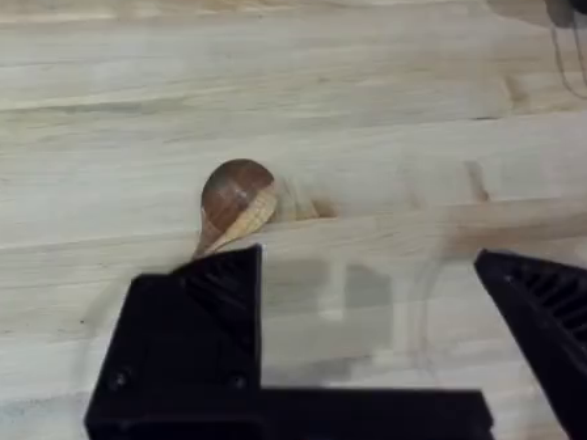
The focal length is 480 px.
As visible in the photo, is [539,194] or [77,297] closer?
[77,297]

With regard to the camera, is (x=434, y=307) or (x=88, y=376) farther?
(x=434, y=307)

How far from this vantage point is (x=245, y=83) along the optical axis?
494 mm

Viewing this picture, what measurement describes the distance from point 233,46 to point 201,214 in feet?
0.598

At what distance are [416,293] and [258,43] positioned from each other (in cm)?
30.5

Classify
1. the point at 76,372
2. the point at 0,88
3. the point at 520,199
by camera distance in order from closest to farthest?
the point at 76,372
the point at 0,88
the point at 520,199

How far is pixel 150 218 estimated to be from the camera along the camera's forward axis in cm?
45.8

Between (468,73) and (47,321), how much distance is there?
498 mm

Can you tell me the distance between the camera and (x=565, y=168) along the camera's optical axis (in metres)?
0.527

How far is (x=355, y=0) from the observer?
52.7 centimetres

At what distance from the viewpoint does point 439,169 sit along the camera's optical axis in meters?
0.507

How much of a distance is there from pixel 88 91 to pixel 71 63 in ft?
0.113

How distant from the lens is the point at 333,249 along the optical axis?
478 millimetres

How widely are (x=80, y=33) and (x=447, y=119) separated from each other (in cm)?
39.3

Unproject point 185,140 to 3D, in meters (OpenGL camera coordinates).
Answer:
(-0.109, 0.080, -0.475)

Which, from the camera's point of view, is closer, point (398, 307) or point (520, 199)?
point (398, 307)

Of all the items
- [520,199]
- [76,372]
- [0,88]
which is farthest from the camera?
[520,199]

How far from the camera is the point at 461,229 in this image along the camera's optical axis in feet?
1.641

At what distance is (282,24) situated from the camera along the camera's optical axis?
1.676 ft

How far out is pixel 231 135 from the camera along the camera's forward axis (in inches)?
19.00

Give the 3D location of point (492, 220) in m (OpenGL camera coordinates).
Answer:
(0.204, -0.001, -0.506)

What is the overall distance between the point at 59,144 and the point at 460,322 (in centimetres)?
43.4

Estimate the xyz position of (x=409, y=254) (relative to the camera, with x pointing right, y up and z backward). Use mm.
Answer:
(116, -35, -488)
